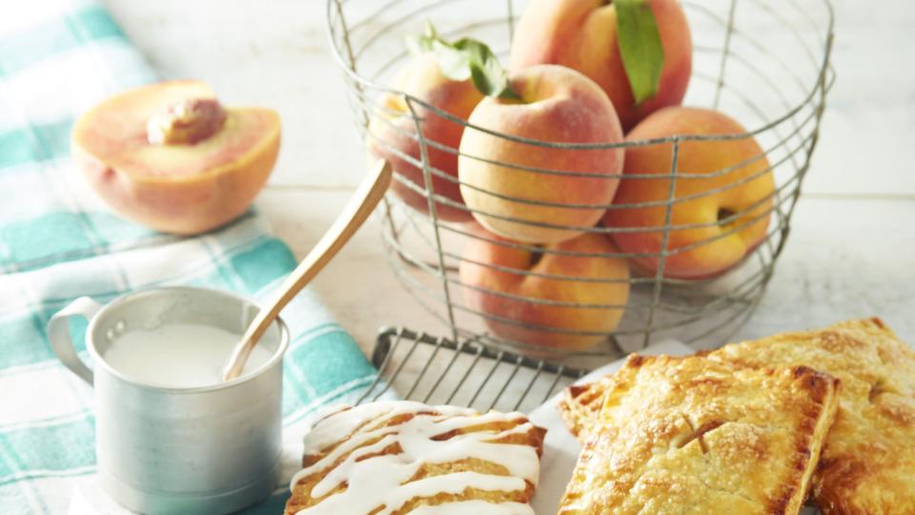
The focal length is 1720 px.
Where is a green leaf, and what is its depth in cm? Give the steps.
Location: (466, 62)
Edges: (414, 36), (519, 96)
Apparent size = √((519 - 414)² + (96 - 36)²) = 121 px
Actual size ≈ 4.6 cm
Depth = focal length × actual size / apparent size = 1720 × 4.6 / 121 = 65.4 cm
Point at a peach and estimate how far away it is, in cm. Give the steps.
Location: (176, 155)
Edges: (71, 146), (274, 161)
Apparent size = √((274 - 71)² + (161 - 146)²) = 204 px
Actual size ≈ 9.1 cm
Depth = focal length × actual size / apparent size = 1720 × 9.1 / 204 = 76.7 cm
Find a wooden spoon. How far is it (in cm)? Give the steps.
Location: (314, 262)
Edges: (222, 379), (390, 165)
Apparent size = √((390 - 222)² + (379 - 165)²) = 272 px
Actual size ≈ 9.8 cm
Depth = focal length × actual size / apparent size = 1720 × 9.8 / 272 = 62.0 cm
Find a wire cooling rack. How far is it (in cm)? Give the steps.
Location: (463, 373)
Edges: (372, 361), (583, 375)
Apparent size = √((583 - 372)² + (375 - 361)²) = 211 px
Actual size ≈ 8.6 cm
Depth = focal length × actual size / apparent size = 1720 × 8.6 / 211 = 70.1 cm
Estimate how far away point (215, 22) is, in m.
1.005
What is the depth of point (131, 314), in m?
0.619
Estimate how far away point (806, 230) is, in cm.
81.5
